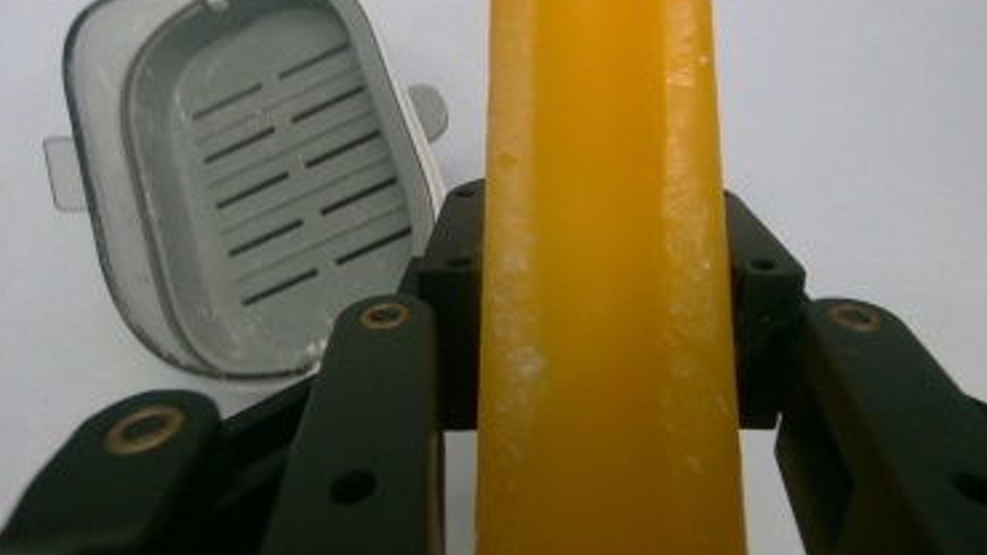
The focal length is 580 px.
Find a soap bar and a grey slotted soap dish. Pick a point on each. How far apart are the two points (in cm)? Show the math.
Soap bar: at (604, 188), depth ~ 7.5 cm
Grey slotted soap dish: at (257, 172), depth ~ 17.8 cm
Gap in the image plane ~ 9.9 cm
Depth gap = 17.8 - 7.5 = 10.3 cm
Total distance = sqrt(gap in the image plane**2 + depth gap**2) = sqrt(9.9**2 + 10.3**2) = 14.3 cm
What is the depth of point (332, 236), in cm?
17.2
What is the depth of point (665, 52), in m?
0.080
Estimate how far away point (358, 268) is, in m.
0.169
